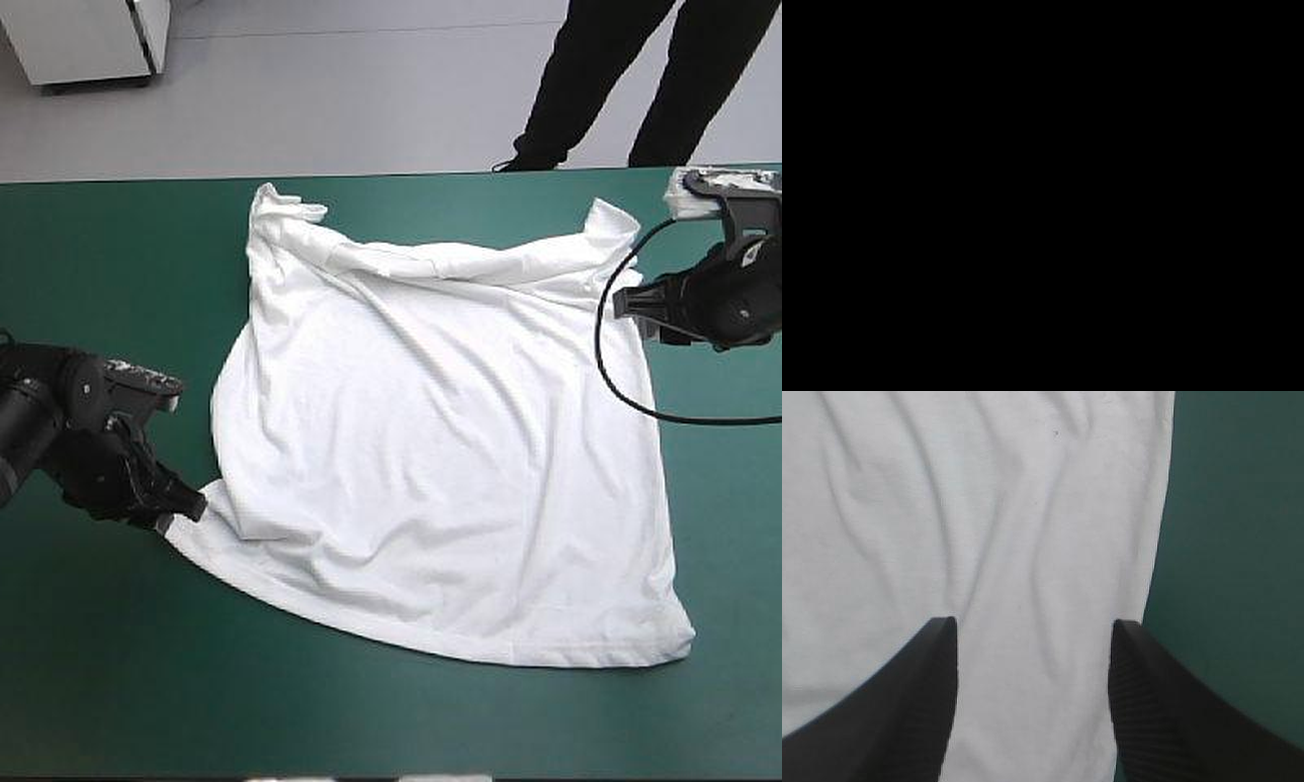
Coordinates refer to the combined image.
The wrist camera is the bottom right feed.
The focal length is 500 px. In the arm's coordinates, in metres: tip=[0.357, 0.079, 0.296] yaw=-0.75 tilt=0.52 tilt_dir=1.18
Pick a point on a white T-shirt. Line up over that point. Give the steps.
White T-shirt: pixel (959, 486)
Spot straight below the gripper: (1090, 611)
Error right in the picture ≈ -0.093 m
Error up in the picture ≈ 0.085 m
Picture right, in the arm's axes = (cos(yaw), sin(yaw)) = (cos(-0.75), sin(-0.75)) = (0.732, -0.682)
Picture up, in the arm's axes = (-sin(yaw), cos(yaw)) = (0.682, 0.732)
Move = error right × picture right + error up × picture up = -0.093 × (0.732, -0.682) + 0.085 × (0.682, 0.732) = (-0.010, 0.126) m
New position = tip + move = (0.357, 0.079) + (-0.010, 0.126) = (0.347, 0.205) m
Length of the move = √((-0.010)² + 0.126²) = 0.126 m
Lined up before the move (within 0.02 m)? 0.126 ≥ 0.02, so no
